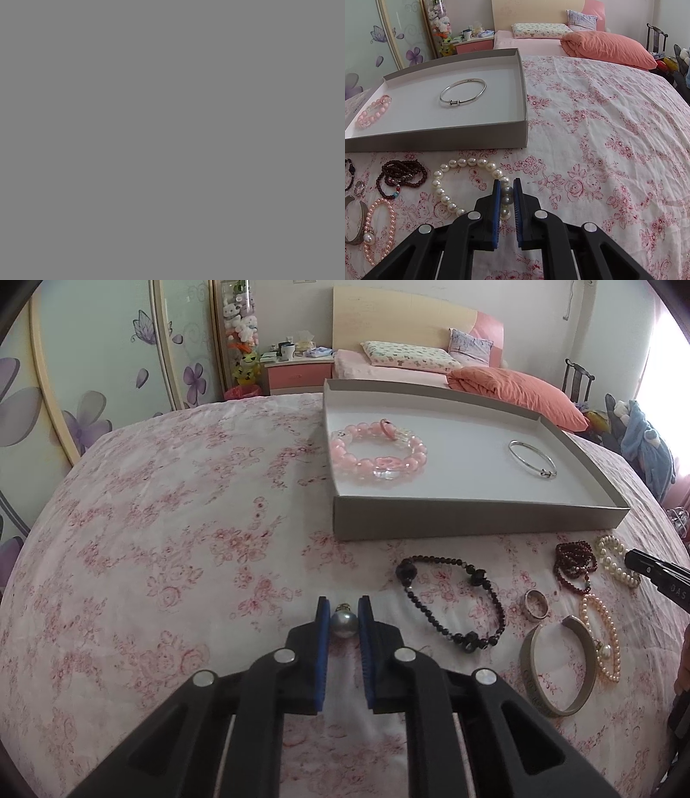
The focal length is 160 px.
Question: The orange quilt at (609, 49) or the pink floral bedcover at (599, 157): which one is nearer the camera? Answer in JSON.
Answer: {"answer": "pink floral bedcover"}

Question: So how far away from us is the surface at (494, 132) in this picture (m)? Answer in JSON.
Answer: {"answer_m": 0.132}

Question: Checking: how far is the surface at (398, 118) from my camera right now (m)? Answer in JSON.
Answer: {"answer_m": 0.195}

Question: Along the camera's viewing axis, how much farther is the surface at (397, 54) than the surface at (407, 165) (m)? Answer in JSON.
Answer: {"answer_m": 0.879}

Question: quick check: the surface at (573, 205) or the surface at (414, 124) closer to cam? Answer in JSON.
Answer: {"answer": "surface at (573, 205)"}

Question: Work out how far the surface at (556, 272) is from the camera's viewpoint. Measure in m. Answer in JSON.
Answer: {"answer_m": 0.041}

